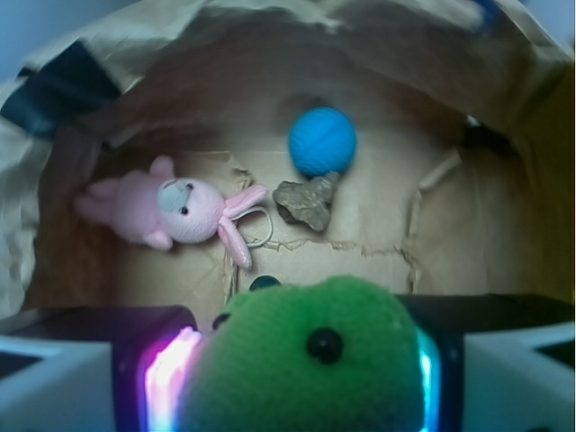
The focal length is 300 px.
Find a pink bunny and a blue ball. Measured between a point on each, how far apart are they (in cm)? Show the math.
Pink bunny: at (153, 209), depth: about 16.6 cm
Blue ball: at (322, 135), depth: about 16.0 cm
Offset across the image: about 10.2 cm
Depth offset = 16.6 - 16.0 = 0.6 cm
Total distance = sqrt(offset across the image^2 + depth offset^2) = sqrt(10.2^2 + 0.6^2) = 10.2 cm
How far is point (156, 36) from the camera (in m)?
0.104
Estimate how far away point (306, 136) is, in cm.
16.3
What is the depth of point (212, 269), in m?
0.187
